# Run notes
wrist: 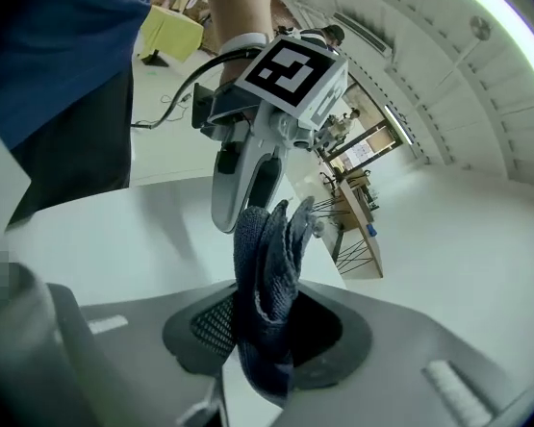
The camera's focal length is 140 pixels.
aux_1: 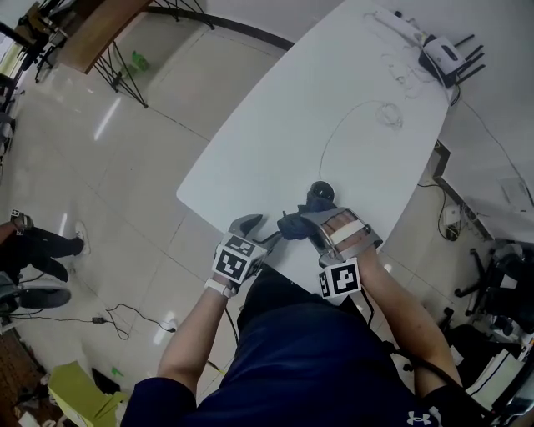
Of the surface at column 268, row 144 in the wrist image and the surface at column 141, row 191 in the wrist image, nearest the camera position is the surface at column 268, row 144 in the wrist image.
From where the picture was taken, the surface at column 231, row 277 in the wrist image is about 7.7 inches away.
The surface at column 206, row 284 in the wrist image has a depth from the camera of 6.6 inches.
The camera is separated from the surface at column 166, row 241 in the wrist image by 6.1 inches.
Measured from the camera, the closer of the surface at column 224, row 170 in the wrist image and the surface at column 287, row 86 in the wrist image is the surface at column 287, row 86 in the wrist image.
